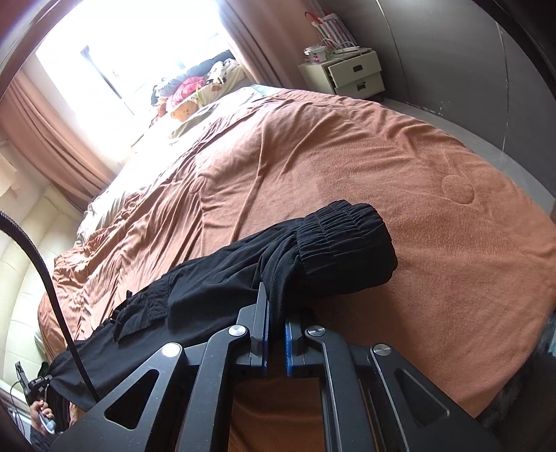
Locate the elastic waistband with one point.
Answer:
[344,236]

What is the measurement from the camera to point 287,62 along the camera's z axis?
3.976ft

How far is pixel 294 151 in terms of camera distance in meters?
0.389

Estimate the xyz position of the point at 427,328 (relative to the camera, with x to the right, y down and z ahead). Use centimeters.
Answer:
(13.6, 8.3, 15.1)

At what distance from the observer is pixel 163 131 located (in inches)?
48.71

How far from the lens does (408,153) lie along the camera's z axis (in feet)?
0.900

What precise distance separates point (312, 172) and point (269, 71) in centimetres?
128.9

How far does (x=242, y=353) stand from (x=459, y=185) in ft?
0.997

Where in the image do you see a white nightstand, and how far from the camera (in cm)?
[344,75], 95.4 cm

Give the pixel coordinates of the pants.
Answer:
[195,299]

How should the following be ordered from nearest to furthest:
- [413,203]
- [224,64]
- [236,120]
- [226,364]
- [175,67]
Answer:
[226,364] < [413,203] < [236,120] < [224,64] < [175,67]

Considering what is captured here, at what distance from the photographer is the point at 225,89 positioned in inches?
47.54

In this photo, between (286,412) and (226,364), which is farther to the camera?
(286,412)

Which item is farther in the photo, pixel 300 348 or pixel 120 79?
pixel 120 79

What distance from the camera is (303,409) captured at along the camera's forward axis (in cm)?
15.6

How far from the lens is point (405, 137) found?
0.287 m

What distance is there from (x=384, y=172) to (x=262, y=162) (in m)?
0.232

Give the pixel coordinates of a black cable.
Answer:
[52, 289]

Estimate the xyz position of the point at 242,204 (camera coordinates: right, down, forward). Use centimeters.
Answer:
(-5.9, -5.6, 37.8)

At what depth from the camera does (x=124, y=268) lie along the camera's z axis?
19.92 inches

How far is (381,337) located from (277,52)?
1.675 metres
